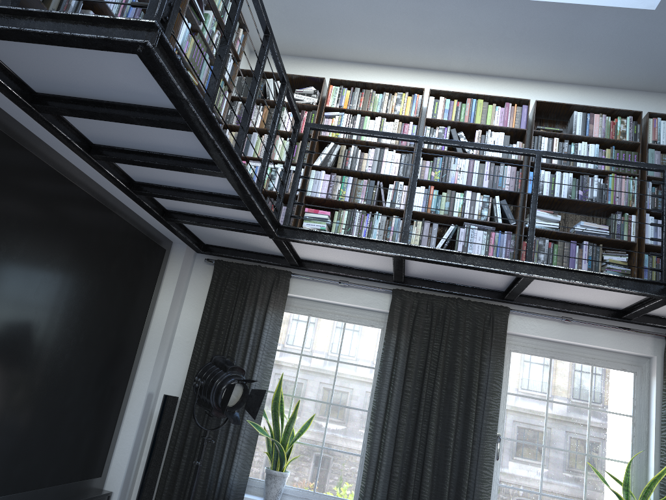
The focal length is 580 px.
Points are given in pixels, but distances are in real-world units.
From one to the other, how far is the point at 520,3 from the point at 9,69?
3.56 m

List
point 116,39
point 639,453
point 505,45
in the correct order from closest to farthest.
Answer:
1. point 116,39
2. point 639,453
3. point 505,45

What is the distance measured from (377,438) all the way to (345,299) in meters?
1.12

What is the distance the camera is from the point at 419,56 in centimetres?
527

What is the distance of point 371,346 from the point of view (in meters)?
4.84

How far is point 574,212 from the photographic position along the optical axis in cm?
483

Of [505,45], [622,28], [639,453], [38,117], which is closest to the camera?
[38,117]

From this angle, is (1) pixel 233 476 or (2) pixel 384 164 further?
(2) pixel 384 164

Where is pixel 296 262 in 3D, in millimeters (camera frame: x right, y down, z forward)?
(-303, 290, 4759)

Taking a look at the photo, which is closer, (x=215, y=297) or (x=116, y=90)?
(x=116, y=90)

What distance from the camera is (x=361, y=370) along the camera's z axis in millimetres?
4782

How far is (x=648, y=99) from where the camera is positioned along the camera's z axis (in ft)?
16.8

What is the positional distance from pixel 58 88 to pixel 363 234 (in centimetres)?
268

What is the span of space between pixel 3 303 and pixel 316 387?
2565 mm

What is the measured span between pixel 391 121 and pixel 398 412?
2463 millimetres

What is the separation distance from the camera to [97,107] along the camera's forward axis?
2.68 metres

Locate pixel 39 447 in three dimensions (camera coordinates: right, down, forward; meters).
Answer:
(-1.76, 1.32, 3.46)

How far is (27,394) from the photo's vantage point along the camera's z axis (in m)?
3.28

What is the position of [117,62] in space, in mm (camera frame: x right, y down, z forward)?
(-859, -653, 2296)

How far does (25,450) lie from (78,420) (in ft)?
1.68

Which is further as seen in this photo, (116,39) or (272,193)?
(272,193)

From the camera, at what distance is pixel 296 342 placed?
491 centimetres

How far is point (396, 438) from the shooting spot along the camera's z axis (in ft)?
14.2
